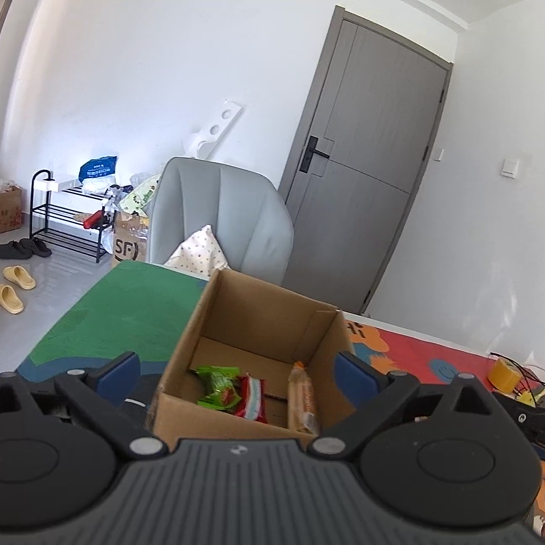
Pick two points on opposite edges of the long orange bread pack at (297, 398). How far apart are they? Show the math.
Real size ≈ 2.5 cm
Edge pixels: (287, 398), (314, 398)
Size in pixels = 314 - 287 = 27 px
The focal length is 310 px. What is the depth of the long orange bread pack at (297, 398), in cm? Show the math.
Depth = focal length * real size / size in pixels = 310 * 2.5 / 27 = 28.7 cm
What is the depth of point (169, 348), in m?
0.366
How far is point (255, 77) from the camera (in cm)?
158.0
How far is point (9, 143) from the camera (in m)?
1.813
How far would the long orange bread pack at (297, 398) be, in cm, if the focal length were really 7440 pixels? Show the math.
Depth = focal length * real size / size in pixels = 7440 * 2.5 / 27 = 688.9 cm
